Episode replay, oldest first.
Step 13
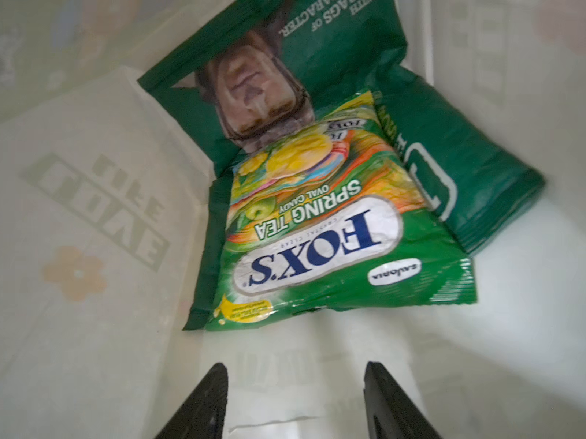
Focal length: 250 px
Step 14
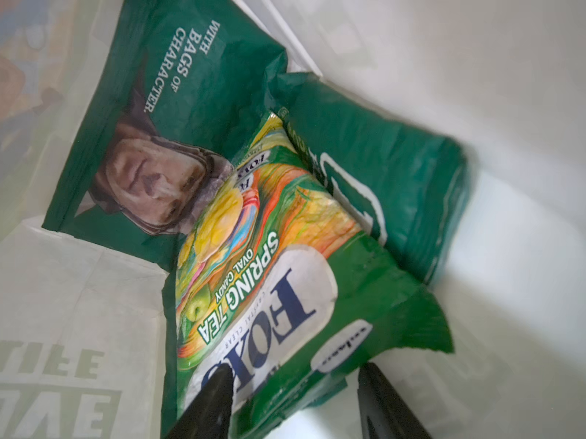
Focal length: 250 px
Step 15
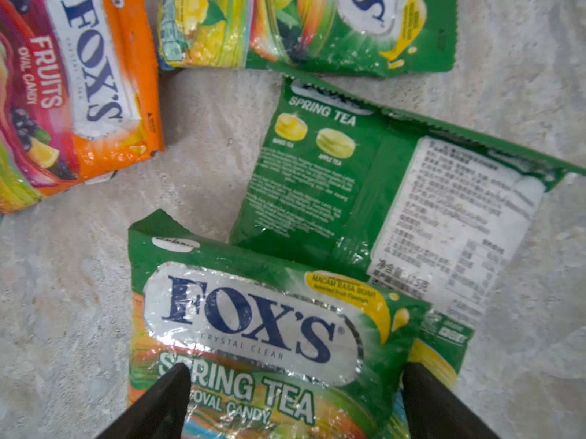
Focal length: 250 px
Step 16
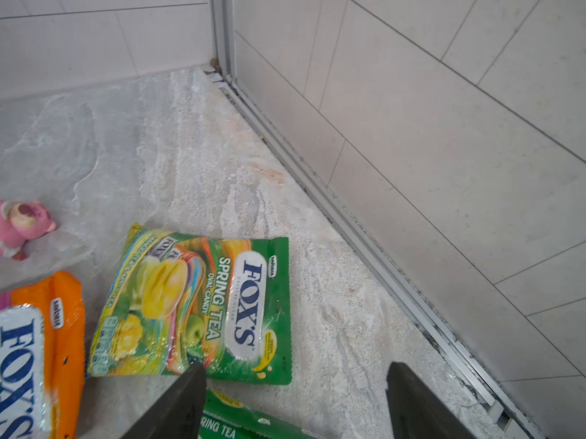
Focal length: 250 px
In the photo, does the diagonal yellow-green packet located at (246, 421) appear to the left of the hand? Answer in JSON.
{"value": true}
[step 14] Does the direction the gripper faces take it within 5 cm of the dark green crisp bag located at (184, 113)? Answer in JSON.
{"value": false}
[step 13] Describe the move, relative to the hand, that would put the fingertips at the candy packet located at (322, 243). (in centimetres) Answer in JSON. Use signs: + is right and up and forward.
{"right_cm": 1.6, "up_cm": 2.3, "forward_cm": 5.6}
